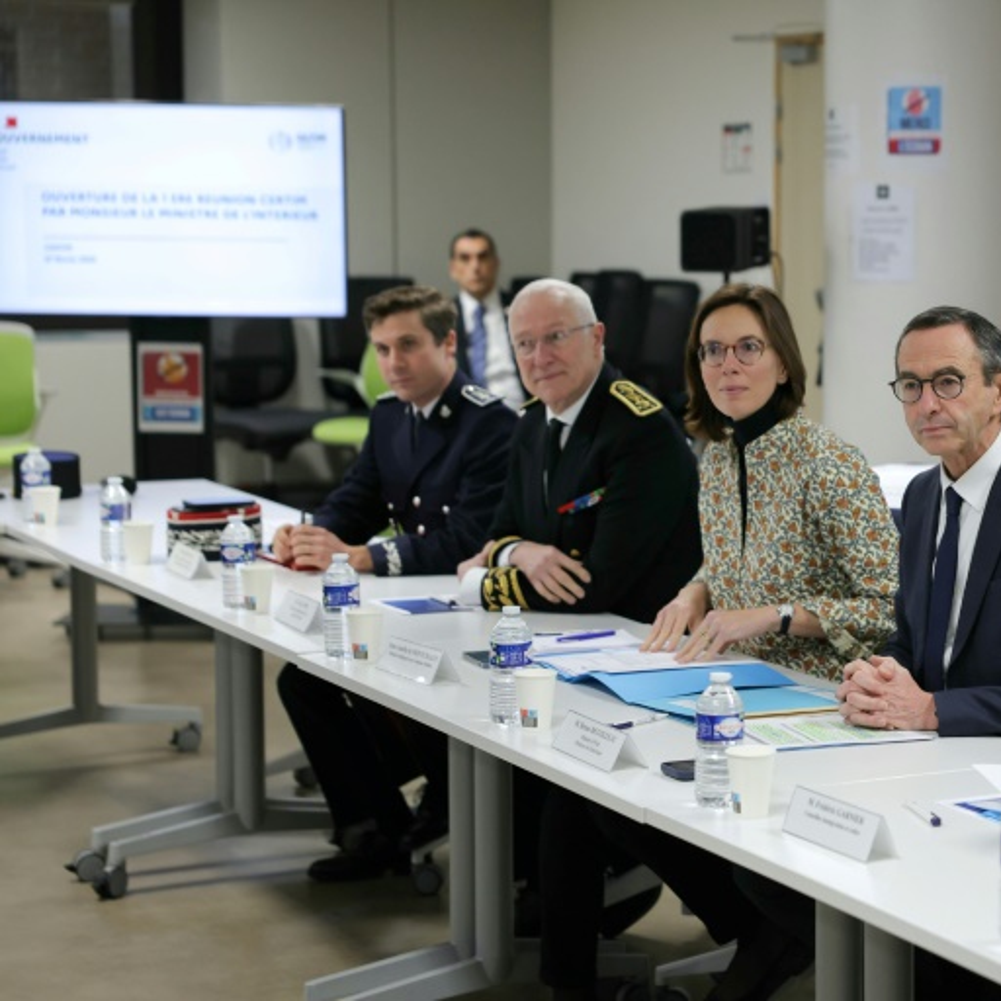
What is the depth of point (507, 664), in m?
3.037
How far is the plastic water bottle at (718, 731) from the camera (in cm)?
252.3
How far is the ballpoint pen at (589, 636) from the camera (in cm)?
366.5
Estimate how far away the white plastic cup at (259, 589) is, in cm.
402.7
